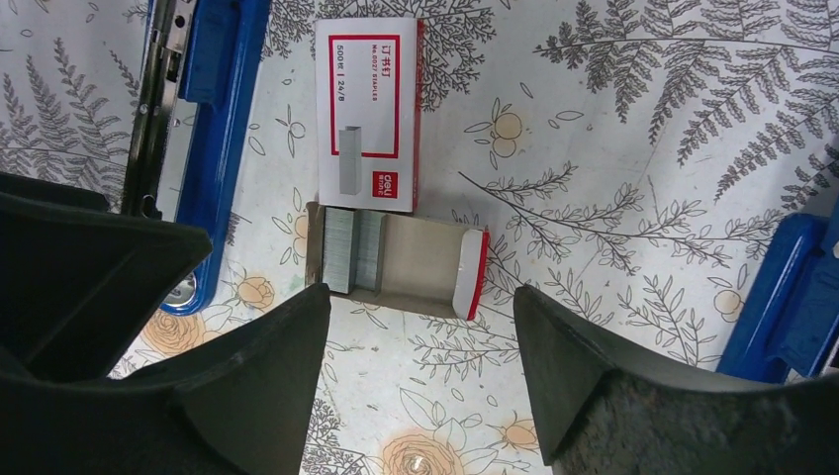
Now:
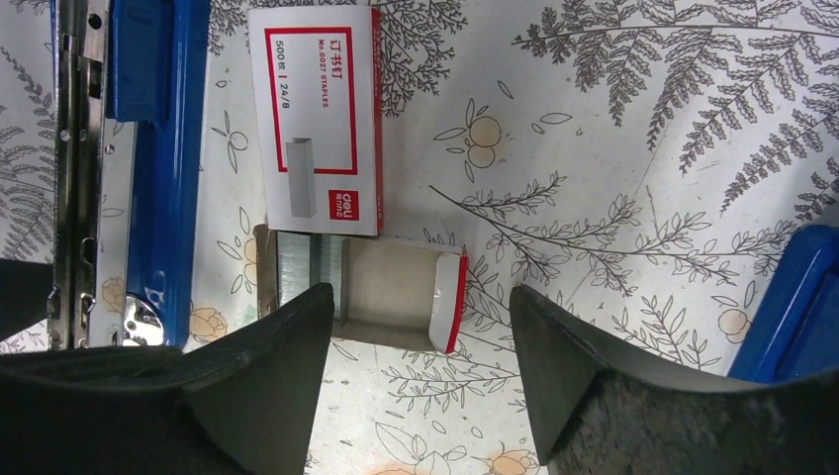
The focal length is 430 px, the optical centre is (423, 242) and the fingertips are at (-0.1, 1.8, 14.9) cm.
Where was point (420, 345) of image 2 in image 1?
[444, 315]
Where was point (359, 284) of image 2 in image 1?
[392, 257]
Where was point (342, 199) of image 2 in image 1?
[384, 179]
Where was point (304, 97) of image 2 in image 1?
[357, 92]
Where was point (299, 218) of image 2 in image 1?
[346, 195]
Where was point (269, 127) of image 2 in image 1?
[326, 116]
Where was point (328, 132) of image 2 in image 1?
[375, 121]
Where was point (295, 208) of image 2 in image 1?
[343, 186]
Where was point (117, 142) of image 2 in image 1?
[182, 118]
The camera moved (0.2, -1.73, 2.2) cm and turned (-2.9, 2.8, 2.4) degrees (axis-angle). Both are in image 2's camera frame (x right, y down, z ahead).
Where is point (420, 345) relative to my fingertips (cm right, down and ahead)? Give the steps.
Same point in image 1: (444, 315)
Lens distortion: small
With the camera's turn undone = (444, 315) rotated by (2.9, -2.8, -2.4) degrees = (425, 292)
Disparity in y = 292 - 345 = -53 px
Pixels from centre = 292 - 242 = 50 px
Depth = (focal length * move down - pixels from centre * move ahead) / disparity = (430 * (-1.73) - 50 * 2.2) / (-53) = (-743.9 - 110) / (-53) = -853.9 / (-53) = 16.1 cm
Right of the camera = (x - centre x) * depth / focal length = (420 - 423) * 16.1 / 430 = -0.1 cm
Down from the camera = (y - centre y) * depth / focal length = (345 - 242) * 16.1 / 430 = 3.9 cm
From the fingertips = (right, down, depth) - fingertips = (-0.1, 3.9, 16.1) - (-0.1, 1.8, 14.9) = (0.0, 2.1, 1.2) cm
If I closed now, would that point be between the fingertips? no
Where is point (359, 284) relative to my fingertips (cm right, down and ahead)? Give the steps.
Same point in image 1: (392, 257)
Lens distortion: small
With the camera's turn undone = (392, 257) rotated by (2.9, -2.8, -2.4) degrees = (371, 237)
Disparity in y = 237 - 284 = -47 px
Pixels from centre = 237 - 242 = -5 px
Depth = (focal length * move down - pixels from centre * move ahead) / disparity = (430 * (-1.73) - (-5) * 2.2) / (-47) = (-743.9 - (-11)) / (-47) = -732.9 / (-47) = 15.6 cm
Right of the camera = (x - centre x) * depth / focal length = (359 - 423) * 15.6 / 430 = -2.3 cm
Down from the camera = (y - centre y) * depth / focal length = (284 - 242) * 15.6 / 430 = 1.5 cm
From the fingertips = (right, down, depth) - fingertips = (-2.3, 1.5, 15.6) - (-0.1, 1.8, 14.9) = (-2.2, -0.3, 0.7) cm
If I closed now, would that point be between the fingertips? maybe
